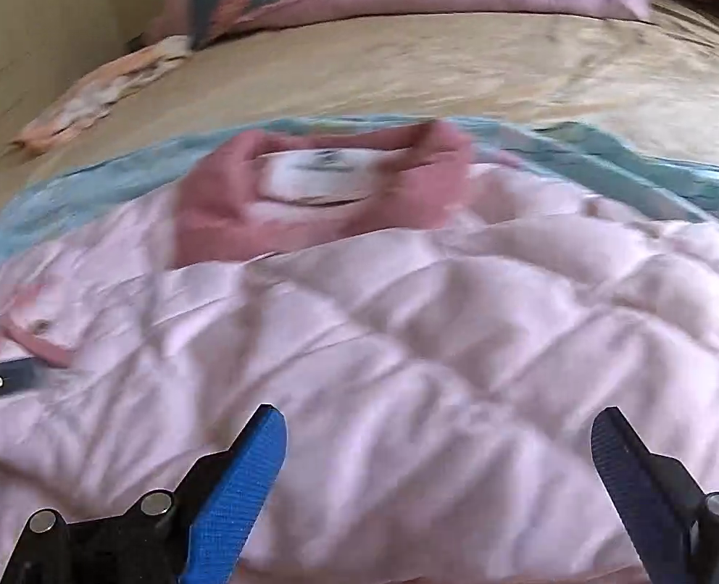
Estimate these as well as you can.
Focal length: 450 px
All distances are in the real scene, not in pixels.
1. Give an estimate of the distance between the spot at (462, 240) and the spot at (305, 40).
~32.4 inches
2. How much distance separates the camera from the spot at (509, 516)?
~4.4 inches
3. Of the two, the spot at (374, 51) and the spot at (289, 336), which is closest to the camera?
The spot at (289, 336)
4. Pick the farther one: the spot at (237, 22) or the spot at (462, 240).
The spot at (237, 22)
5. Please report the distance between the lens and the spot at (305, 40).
~33.1 inches
